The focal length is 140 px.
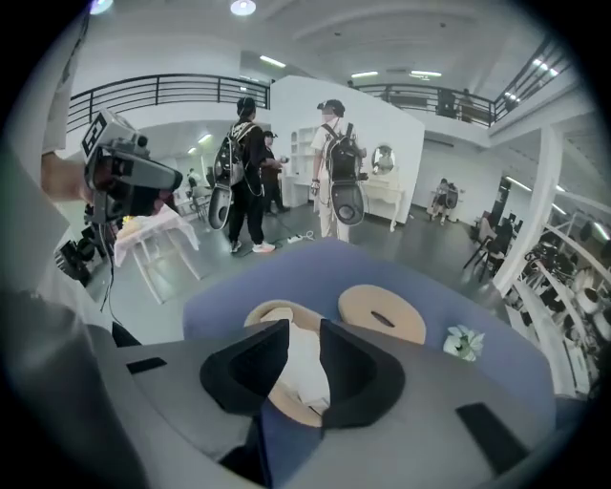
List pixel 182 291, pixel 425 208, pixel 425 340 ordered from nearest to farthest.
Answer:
1. pixel 425 340
2. pixel 182 291
3. pixel 425 208

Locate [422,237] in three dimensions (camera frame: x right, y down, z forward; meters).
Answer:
(2.330, -0.194, 2.394)

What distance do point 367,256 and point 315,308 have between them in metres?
0.298

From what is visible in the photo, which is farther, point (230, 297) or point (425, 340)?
point (230, 297)

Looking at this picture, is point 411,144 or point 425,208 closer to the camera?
point 411,144

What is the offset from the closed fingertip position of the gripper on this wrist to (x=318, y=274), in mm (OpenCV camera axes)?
(48, 34, 342)

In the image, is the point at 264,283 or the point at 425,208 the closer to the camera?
the point at 264,283

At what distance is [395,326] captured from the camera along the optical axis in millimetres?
267

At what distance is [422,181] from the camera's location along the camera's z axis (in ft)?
12.817

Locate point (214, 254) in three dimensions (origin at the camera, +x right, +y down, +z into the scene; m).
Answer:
(-1.312, 0.108, 1.863)

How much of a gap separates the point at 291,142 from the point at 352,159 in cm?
284.2

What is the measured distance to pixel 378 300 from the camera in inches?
13.03

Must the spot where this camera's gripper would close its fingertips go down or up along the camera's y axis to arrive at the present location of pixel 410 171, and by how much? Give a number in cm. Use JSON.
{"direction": "up", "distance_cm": 147.9}

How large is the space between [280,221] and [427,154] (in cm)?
519.6

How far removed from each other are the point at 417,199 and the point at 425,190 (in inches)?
16.33

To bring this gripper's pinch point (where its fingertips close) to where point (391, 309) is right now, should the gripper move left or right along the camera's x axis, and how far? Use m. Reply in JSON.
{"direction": "right", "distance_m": 0.219}

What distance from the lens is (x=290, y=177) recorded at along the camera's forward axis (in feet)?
11.024

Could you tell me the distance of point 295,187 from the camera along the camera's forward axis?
3.467 metres

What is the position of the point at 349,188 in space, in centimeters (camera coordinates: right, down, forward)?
(42.0, -55.4, 127.1)

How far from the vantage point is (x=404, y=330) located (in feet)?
0.835

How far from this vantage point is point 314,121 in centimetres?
268.2

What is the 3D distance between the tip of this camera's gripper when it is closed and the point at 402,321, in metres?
0.311

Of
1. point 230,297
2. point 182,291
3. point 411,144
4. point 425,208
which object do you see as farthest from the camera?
point 425,208

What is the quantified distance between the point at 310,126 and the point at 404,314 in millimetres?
3894

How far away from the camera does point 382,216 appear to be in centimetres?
291.3

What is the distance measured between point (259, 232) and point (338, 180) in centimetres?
115.5

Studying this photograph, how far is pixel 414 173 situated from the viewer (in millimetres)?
2136
